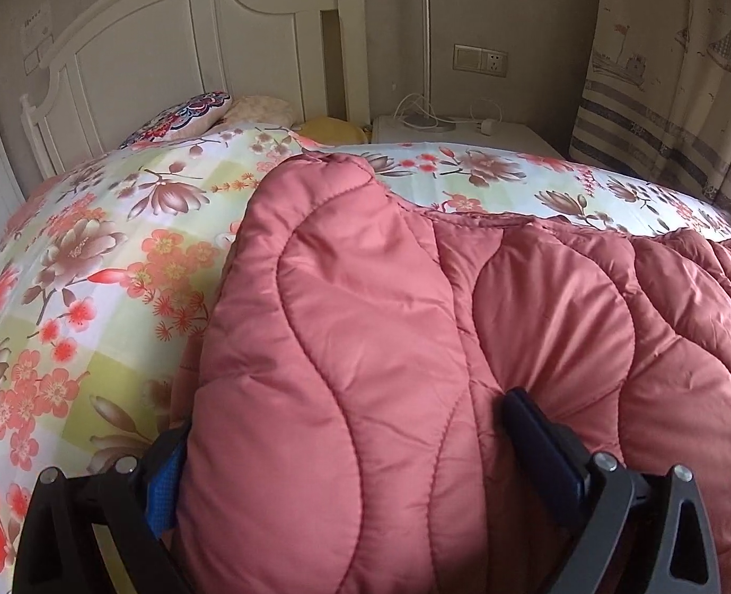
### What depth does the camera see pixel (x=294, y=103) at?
approximately 0.872 m

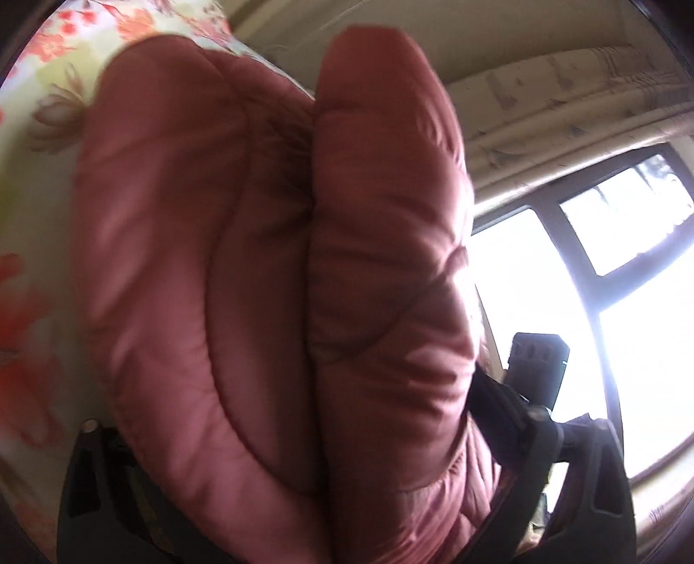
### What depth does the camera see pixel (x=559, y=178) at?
approximately 0.903 m

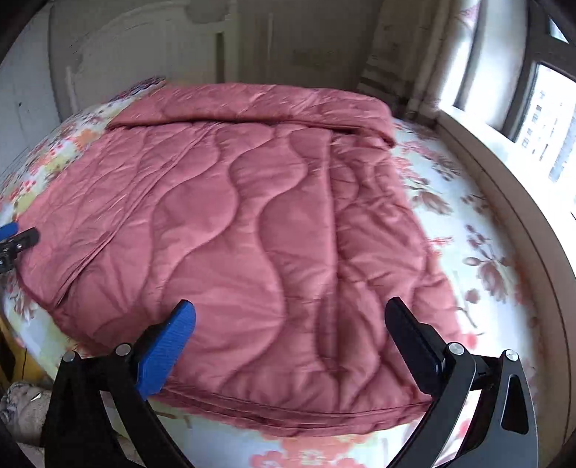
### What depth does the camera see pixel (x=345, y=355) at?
approximately 0.113 m

